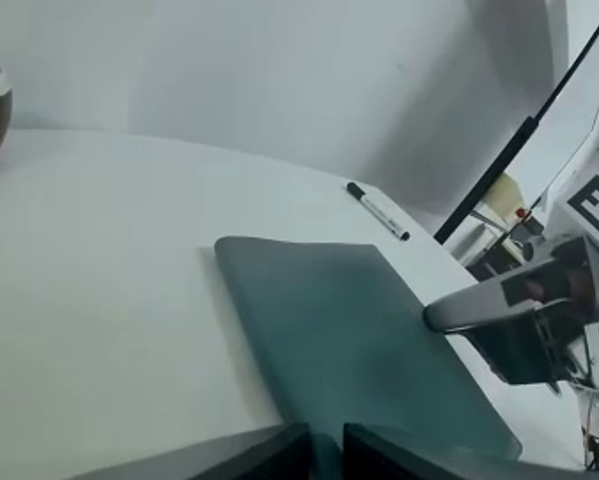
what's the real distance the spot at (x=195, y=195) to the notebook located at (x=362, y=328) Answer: Approximately 18.4 centimetres.
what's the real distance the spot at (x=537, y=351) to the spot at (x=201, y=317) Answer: Approximately 24.2 centimetres.
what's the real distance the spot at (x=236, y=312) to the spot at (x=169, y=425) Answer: Approximately 7.2 centimetres.
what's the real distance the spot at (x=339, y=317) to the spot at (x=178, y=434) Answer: Approximately 10.2 centimetres.
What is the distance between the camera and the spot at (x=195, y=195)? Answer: Approximately 23.9 centimetres.
